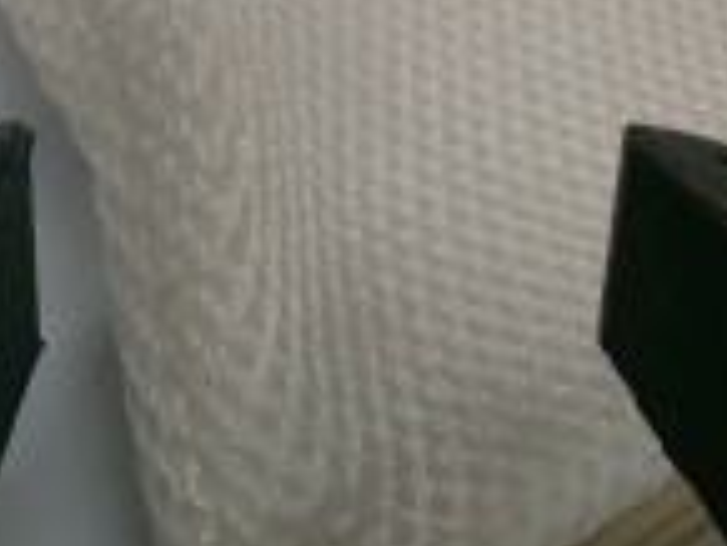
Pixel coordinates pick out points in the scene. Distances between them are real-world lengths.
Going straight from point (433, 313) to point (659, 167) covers 3.8 centimeters.
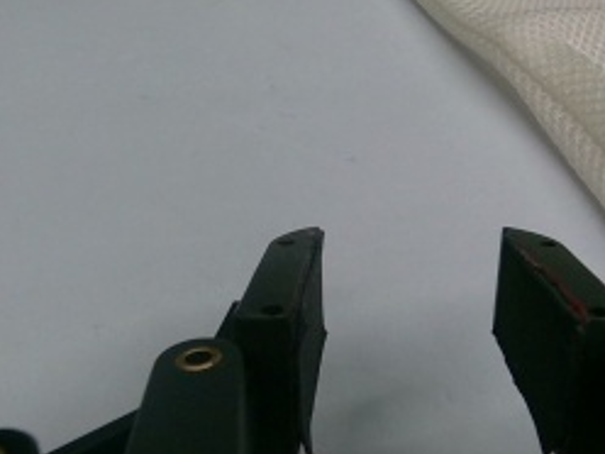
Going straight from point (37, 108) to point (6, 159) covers 2.7 centimeters.
